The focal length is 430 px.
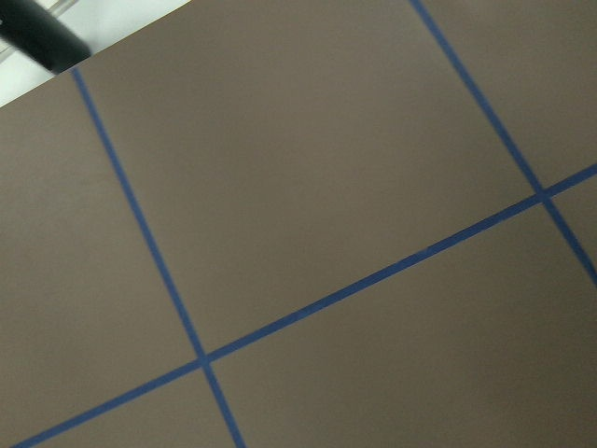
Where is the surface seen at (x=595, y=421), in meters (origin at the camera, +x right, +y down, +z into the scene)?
(0.281, 0.184, 0.407)

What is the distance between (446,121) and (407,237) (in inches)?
5.19

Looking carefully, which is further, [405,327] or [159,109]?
[159,109]

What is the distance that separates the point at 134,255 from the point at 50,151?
16.9 centimetres

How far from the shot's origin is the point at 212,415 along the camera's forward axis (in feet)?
1.488

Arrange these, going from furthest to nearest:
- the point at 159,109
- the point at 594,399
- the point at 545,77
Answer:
the point at 159,109, the point at 545,77, the point at 594,399

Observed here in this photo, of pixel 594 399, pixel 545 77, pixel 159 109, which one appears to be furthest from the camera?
pixel 159 109

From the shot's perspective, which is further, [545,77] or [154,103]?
[154,103]

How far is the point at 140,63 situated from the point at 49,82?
11.7cm

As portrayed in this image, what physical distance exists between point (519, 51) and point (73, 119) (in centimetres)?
51.4

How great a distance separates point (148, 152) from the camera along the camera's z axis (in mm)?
503

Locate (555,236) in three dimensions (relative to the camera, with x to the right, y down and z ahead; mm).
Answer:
(257, 10, 433)

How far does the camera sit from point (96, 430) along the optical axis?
1.533 feet

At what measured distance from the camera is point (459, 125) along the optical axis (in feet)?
1.515

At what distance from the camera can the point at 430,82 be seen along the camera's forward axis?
0.472 m

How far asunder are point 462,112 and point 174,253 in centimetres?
34.7

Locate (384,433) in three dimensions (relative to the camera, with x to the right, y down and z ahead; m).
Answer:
(0.085, 0.204, 0.428)

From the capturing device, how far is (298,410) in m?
0.442

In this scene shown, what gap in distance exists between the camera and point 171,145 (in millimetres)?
500

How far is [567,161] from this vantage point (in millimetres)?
442

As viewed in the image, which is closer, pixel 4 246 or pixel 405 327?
pixel 405 327

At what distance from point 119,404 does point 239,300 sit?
0.564ft

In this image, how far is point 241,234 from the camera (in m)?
0.476
